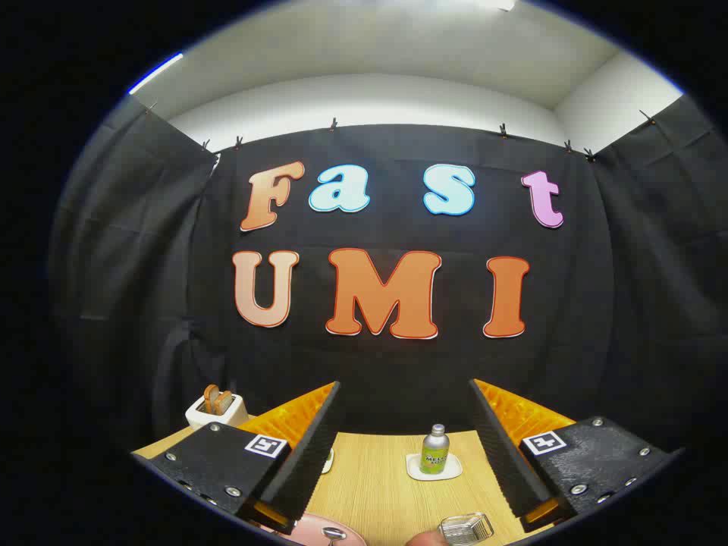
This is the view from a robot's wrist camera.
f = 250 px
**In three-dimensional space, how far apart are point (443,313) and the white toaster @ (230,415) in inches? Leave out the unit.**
27.5

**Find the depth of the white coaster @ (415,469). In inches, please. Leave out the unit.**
16.2

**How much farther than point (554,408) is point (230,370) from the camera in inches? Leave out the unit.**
11.0

